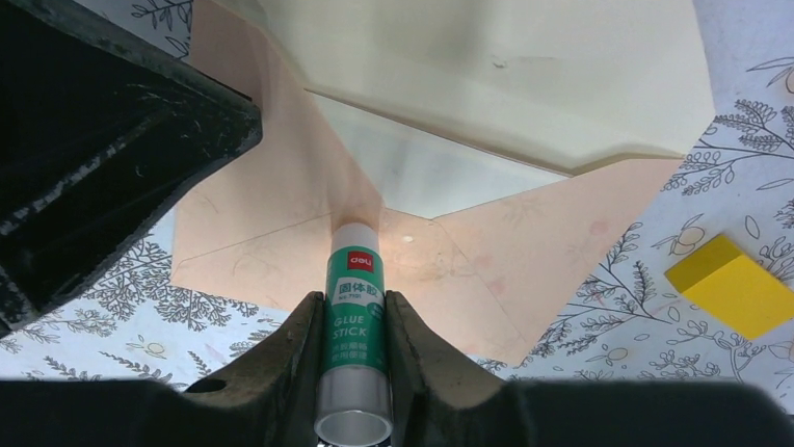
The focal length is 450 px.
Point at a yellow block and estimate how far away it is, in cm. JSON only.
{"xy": [718, 278], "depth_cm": 16.8}
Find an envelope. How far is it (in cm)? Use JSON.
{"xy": [490, 257], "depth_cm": 17.7}
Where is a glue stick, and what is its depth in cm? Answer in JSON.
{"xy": [354, 423], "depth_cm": 11.3}
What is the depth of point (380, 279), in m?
0.147
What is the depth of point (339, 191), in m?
0.157
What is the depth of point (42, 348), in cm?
21.3
